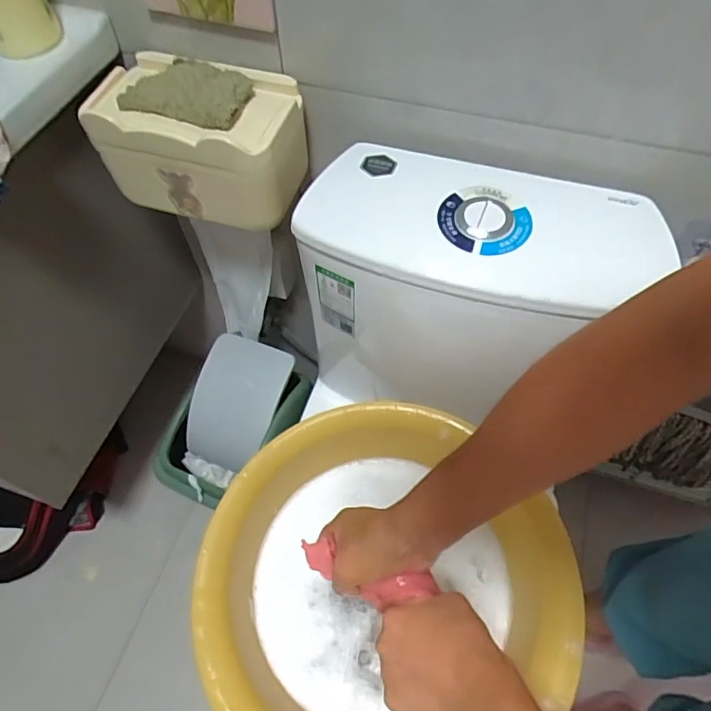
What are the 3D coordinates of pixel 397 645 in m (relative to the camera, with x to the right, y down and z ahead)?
(0.030, 0.210, 0.371)

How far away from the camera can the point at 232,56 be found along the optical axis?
561 mm

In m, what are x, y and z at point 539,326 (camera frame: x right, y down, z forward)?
(0.198, -0.031, 0.551)

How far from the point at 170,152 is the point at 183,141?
2.5cm

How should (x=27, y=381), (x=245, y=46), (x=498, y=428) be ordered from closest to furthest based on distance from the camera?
(x=498, y=428) < (x=245, y=46) < (x=27, y=381)

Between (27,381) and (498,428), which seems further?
(27,381)

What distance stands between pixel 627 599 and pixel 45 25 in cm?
94.6

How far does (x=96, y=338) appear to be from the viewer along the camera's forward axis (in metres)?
0.85

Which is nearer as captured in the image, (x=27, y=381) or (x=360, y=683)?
(x=360, y=683)

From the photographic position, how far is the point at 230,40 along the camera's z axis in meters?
0.54

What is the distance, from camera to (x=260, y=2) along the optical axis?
0.48m

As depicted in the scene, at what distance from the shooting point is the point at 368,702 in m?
0.52

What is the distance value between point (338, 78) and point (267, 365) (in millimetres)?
444

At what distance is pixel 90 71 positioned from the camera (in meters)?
0.59

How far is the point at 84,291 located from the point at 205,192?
0.37 m

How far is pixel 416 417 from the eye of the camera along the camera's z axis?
23.33 inches

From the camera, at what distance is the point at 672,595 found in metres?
0.58

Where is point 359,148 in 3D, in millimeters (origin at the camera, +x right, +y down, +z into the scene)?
(4, -229, 567)

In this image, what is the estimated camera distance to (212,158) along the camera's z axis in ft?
1.65

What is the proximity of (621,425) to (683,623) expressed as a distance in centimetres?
39.6

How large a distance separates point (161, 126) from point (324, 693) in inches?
23.35

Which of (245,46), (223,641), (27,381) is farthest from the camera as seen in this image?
(27,381)

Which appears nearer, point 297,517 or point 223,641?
point 223,641
